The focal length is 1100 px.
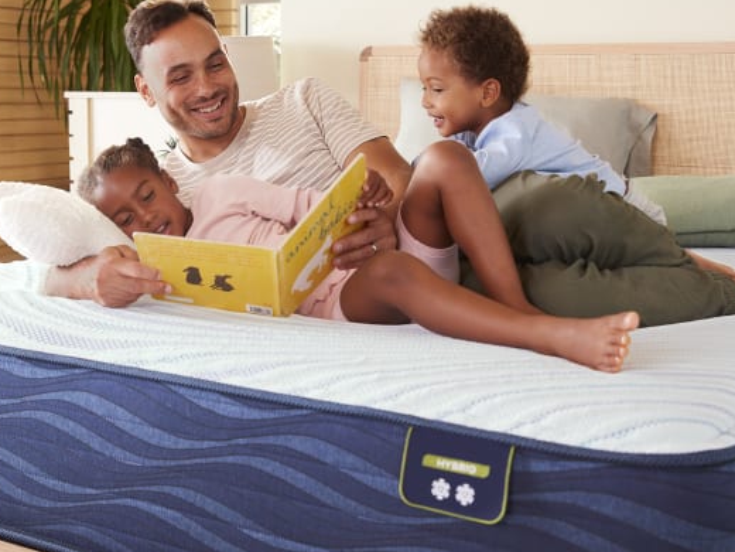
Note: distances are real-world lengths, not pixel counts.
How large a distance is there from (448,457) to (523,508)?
0.09m

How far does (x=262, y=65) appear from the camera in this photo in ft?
12.7

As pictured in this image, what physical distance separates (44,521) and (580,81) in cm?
234

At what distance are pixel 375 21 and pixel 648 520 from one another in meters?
2.86

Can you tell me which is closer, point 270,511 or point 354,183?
point 270,511

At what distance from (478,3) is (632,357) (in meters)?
2.32

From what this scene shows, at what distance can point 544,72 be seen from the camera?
11.1 ft

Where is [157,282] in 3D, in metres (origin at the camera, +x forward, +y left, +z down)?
(1.63, 0.31, 0.01)

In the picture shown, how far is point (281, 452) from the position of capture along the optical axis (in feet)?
4.26

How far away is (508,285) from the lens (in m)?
1.65

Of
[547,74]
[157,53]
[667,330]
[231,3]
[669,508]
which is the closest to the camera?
[669,508]

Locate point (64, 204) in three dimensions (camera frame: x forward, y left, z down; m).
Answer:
(1.76, 0.49, -0.12)

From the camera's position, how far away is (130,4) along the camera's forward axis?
511 cm

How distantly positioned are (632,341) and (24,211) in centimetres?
94

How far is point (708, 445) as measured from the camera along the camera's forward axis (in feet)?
3.64

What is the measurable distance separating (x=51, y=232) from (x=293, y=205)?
43 centimetres

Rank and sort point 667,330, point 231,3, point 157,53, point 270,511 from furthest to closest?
point 231,3 → point 157,53 → point 667,330 → point 270,511

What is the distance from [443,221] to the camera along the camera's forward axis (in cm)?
172

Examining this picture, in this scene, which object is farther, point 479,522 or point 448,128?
point 448,128

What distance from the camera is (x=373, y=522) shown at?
1239mm

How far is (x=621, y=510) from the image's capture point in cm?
111

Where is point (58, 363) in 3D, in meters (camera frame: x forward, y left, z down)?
(1.47, 0.42, 0.12)

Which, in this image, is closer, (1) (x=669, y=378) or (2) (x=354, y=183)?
(1) (x=669, y=378)
